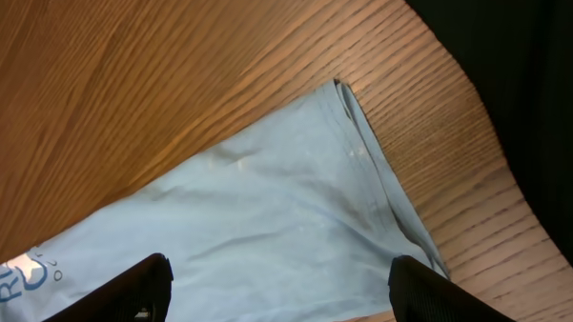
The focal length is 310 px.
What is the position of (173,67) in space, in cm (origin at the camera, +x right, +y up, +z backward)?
(-10.3, 8.5, -27.7)

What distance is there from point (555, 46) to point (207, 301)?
13.29 inches

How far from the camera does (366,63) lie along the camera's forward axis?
8.78 inches

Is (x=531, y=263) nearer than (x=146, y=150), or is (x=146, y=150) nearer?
(x=531, y=263)

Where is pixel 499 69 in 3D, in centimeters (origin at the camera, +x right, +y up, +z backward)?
(13.3, 5.8, -19.4)

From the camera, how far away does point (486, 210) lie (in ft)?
0.705

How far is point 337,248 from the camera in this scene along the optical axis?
0.827ft

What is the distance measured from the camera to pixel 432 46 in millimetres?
207

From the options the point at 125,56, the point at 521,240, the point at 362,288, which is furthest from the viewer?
the point at 125,56

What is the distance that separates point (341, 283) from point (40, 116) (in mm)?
375

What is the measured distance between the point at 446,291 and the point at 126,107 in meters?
0.316

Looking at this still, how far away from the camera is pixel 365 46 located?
221 mm

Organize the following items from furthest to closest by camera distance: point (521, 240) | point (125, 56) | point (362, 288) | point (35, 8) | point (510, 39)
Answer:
point (35, 8) → point (125, 56) → point (362, 288) → point (521, 240) → point (510, 39)

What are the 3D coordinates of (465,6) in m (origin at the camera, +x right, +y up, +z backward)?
(0.112, 0.097, -0.192)

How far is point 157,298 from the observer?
86 millimetres

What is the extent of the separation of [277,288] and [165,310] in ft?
0.659

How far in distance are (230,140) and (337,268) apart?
14.0 centimetres

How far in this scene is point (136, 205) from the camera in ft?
1.040

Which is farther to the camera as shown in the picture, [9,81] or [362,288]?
[9,81]

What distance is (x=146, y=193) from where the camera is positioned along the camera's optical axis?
0.310 metres

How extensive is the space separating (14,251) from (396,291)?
0.521 meters

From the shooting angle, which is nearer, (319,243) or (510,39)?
(510,39)

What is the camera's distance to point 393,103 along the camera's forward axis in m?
0.222
